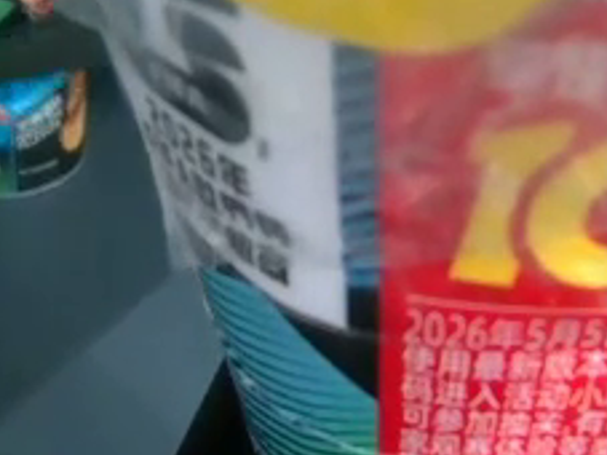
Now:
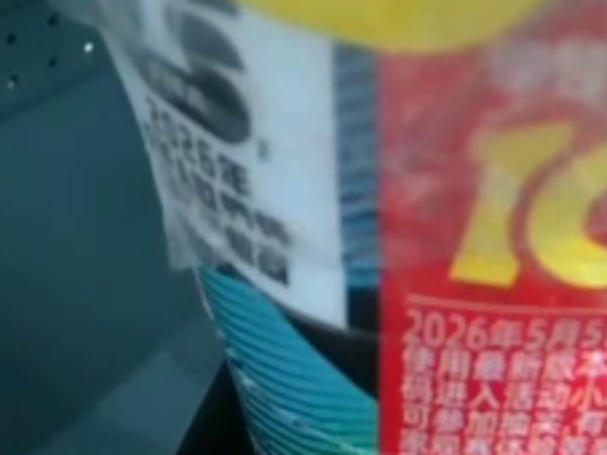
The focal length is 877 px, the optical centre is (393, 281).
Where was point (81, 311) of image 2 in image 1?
[47, 264]
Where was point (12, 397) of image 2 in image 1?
out of view
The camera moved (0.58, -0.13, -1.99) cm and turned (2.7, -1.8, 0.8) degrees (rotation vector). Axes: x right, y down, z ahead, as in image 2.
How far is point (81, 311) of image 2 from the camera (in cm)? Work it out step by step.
Same point in image 1: (47, 264)
Lens distortion: small
With the camera's turn undone = (47, 264) rotated by (-2.7, 1.8, -0.8) degrees = (78, 310)
Parallax in x = 78 - 81 = -3 px, too small to triangulate
Depth ≈ 34.0 cm
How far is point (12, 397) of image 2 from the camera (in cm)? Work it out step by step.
Same point in image 1: out of view, so can't triangulate
Depth ≈ 30.4 cm
